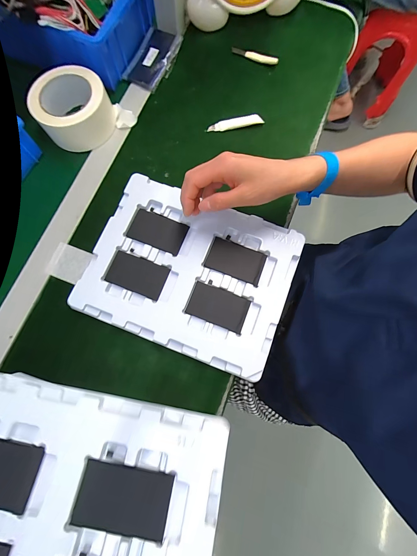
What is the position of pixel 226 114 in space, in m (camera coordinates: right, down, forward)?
(0.030, -0.275, 0.418)

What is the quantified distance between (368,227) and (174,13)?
0.496m

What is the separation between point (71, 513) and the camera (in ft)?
0.706

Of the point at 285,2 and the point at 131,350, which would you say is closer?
the point at 131,350

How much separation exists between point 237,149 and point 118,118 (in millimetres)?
205

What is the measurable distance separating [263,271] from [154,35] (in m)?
0.470

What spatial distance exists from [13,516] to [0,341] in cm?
20.4

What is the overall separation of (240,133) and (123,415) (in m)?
0.439

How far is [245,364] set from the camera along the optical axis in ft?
1.049

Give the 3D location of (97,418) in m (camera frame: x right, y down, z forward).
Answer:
(-0.106, 0.134, 0.236)

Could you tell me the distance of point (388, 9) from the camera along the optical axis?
89.0 centimetres

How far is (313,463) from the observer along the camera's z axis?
1.481 ft

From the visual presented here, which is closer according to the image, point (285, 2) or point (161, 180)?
point (161, 180)

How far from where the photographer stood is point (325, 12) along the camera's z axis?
0.470 m

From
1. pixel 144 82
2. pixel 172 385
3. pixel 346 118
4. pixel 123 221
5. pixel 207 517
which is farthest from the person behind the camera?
pixel 346 118

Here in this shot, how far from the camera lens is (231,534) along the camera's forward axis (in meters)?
0.357

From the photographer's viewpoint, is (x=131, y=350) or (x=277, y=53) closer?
(x=131, y=350)

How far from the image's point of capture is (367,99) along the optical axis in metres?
1.239

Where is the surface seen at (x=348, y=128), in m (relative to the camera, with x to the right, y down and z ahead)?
(0.719, -0.770, 1.275)

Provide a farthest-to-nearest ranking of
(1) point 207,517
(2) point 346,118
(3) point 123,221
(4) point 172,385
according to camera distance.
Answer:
1. (2) point 346,118
2. (3) point 123,221
3. (4) point 172,385
4. (1) point 207,517

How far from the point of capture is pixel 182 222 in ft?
1.209

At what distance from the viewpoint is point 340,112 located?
124.1cm

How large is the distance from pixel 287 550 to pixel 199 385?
0.272m
